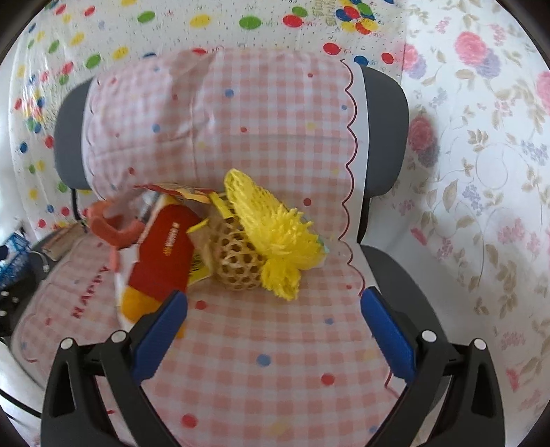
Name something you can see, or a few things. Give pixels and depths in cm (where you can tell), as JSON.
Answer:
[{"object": "yellow net", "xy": [270, 234]}, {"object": "woven basket", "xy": [237, 266], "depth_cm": 23.8}]

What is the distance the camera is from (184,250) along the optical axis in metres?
0.260

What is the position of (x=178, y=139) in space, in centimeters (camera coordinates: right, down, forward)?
(-16.0, -14.1, 31.3)

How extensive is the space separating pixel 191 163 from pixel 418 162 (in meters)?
0.575

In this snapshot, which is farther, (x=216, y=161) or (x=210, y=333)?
(x=216, y=161)

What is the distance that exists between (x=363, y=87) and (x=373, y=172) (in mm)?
163

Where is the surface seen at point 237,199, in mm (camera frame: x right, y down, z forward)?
(-42, -28, 240)

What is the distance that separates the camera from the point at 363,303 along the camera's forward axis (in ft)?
0.336

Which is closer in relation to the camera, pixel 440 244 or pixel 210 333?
pixel 210 333

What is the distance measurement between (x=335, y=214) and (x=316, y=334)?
230 mm

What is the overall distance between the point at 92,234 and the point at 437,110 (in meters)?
0.886

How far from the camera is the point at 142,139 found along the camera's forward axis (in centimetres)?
30.0

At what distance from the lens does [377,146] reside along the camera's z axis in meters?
0.338

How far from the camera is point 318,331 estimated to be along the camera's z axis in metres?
0.233

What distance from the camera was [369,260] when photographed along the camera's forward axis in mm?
352

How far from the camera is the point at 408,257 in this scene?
0.550 m

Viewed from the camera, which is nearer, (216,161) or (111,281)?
(111,281)

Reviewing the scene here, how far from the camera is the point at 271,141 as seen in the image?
13.19 inches
